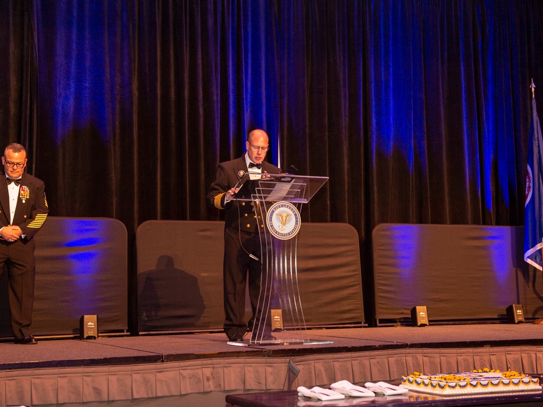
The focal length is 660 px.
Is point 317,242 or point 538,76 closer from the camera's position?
point 317,242

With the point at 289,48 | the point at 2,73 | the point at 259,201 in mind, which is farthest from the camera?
the point at 289,48

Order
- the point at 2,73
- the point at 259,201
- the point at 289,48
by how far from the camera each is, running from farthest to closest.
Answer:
the point at 289,48, the point at 2,73, the point at 259,201

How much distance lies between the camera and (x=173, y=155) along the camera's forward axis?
6.49 metres

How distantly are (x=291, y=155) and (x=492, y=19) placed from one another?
3270 mm

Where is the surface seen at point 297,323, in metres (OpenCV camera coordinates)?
(0.21, 0.94, 5.15)

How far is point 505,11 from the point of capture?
26.9ft

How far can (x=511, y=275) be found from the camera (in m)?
7.32

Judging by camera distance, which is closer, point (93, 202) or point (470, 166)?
point (93, 202)

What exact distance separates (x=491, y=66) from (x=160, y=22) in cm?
412

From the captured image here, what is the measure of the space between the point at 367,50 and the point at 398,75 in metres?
0.50

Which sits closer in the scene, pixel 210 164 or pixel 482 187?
pixel 210 164

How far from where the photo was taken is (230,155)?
669 centimetres

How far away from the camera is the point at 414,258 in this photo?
6.93 metres

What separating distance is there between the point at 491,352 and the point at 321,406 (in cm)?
252

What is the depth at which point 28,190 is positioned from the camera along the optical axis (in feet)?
17.4

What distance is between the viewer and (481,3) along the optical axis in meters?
8.12

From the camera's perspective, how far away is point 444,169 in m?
7.69

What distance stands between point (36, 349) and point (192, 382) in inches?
53.2

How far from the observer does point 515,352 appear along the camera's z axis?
460cm

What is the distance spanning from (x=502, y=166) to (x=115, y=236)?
15.6 feet

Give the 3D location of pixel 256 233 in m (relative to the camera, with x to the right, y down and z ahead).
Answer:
(-0.11, 0.21, 4.56)

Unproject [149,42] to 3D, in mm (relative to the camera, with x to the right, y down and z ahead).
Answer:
(-1216, -1612, 6541)
